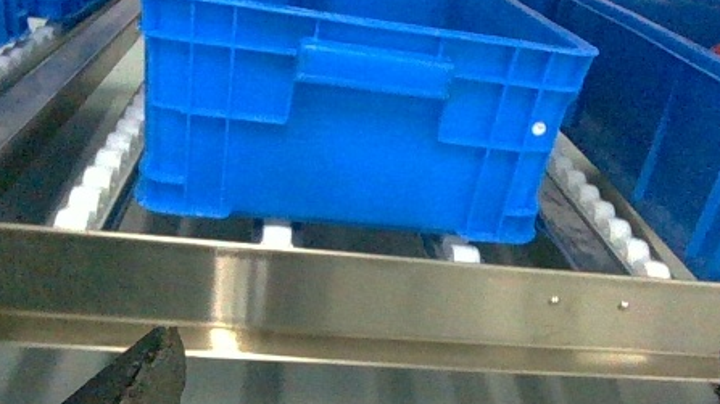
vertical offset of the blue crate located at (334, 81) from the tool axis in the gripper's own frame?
Move the gripper 7.6cm down.
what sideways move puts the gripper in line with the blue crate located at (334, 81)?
3.8cm to the left.
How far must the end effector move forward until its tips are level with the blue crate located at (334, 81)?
Roughly 32.9cm ahead of the tips.
